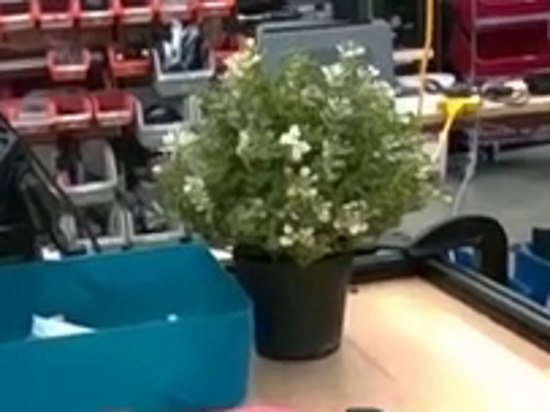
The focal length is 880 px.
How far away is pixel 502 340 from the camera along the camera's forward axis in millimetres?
658

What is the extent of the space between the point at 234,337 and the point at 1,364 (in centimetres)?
14.0

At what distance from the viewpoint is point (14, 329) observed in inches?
24.54

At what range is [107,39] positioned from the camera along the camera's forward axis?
242.9 cm

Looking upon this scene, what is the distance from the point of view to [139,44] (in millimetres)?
2461

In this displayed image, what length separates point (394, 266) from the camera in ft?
2.697

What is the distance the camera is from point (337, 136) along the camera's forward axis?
574mm

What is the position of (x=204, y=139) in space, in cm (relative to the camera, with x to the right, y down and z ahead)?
(-5.0, -4.5, 60.9)

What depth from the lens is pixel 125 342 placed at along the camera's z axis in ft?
1.646

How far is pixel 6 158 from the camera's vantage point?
67.7cm

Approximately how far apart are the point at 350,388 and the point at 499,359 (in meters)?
0.112

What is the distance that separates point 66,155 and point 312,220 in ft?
6.377

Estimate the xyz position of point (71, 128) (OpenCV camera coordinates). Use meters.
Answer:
(-0.560, -0.210, 2.377)

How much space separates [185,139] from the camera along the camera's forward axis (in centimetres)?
62.6

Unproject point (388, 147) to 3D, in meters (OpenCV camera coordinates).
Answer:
(0.070, -0.036, 0.583)
